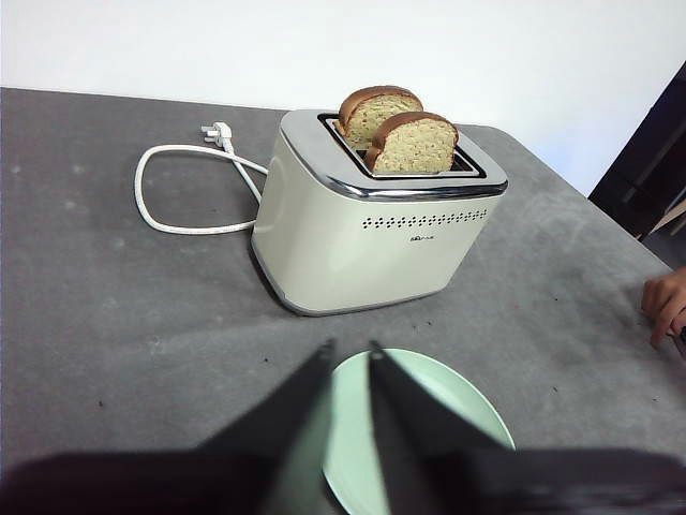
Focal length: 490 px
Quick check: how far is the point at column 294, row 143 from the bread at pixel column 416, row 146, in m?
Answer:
It comes to 0.120 m.
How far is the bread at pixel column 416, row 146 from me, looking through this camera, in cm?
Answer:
47.9 cm.
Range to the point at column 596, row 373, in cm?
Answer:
Close to 62.9 cm.
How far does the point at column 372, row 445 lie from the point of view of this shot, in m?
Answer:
Approximately 0.447 m.
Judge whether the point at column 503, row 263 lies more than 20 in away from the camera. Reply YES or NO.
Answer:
YES.
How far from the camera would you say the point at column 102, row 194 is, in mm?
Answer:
It's about 586 mm away.
